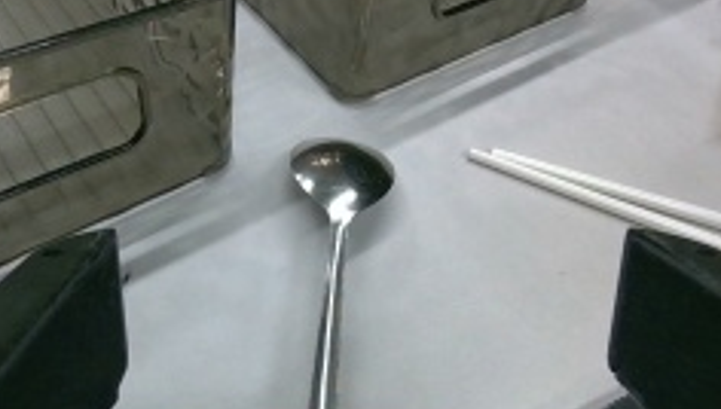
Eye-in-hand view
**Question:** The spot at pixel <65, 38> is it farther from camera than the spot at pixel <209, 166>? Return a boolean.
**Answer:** False

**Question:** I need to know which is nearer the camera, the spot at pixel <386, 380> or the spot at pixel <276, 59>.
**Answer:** The spot at pixel <386, 380>

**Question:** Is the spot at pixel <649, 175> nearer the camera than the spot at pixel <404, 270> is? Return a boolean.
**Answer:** False

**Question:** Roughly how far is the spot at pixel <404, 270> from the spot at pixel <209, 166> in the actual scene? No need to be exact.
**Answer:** 8 cm

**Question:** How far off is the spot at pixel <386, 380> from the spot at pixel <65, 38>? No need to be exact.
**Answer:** 13 cm

